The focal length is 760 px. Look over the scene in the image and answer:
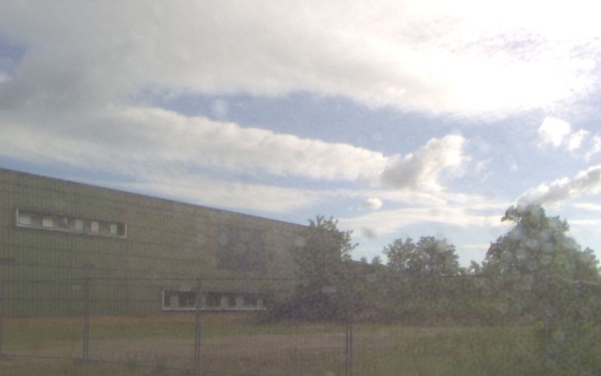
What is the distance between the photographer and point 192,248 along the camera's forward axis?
6929cm

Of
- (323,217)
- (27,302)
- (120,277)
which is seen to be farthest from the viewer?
(120,277)

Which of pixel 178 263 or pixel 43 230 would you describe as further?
pixel 178 263

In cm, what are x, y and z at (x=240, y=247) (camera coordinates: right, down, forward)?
(-598, 570, 7576)

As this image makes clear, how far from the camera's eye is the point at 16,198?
2091 inches

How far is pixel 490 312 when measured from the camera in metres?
58.6

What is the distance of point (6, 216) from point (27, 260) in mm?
3326

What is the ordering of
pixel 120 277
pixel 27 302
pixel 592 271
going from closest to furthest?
pixel 27 302, pixel 120 277, pixel 592 271

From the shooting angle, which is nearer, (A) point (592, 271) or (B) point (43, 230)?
(B) point (43, 230)

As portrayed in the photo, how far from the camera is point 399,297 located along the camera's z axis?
6437cm

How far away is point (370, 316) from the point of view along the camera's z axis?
5621 cm

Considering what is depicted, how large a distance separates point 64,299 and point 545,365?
158 feet

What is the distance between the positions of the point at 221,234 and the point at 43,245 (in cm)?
2155

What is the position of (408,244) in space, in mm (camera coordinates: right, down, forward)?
(11392, 5761, 79608)

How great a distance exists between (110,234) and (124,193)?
3879 mm

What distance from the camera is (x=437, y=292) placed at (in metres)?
69.0

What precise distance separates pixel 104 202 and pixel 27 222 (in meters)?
7.66

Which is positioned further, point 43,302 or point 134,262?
point 134,262

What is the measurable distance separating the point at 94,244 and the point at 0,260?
28.7 feet

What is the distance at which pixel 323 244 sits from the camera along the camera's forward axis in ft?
184

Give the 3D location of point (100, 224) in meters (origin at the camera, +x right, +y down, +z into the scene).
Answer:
(-15.78, 2.84, 60.14)

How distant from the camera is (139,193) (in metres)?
63.6

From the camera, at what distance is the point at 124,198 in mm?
62242
